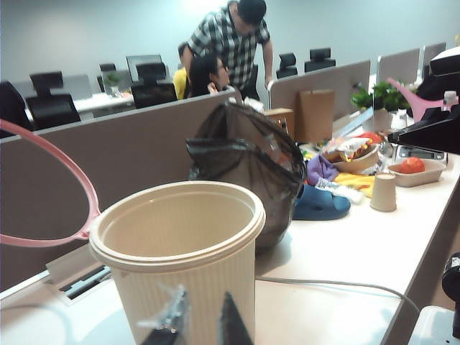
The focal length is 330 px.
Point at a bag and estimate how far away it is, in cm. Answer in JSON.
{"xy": [244, 165], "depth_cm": 62.3}
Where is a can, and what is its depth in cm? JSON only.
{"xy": [144, 287], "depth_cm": 40.0}
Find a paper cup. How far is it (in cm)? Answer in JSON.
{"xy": [383, 193], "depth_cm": 94.0}
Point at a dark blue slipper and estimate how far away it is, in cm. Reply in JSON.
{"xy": [321, 203], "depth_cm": 94.7}
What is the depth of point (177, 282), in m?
0.392
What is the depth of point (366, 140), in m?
1.151
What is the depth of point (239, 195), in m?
0.545
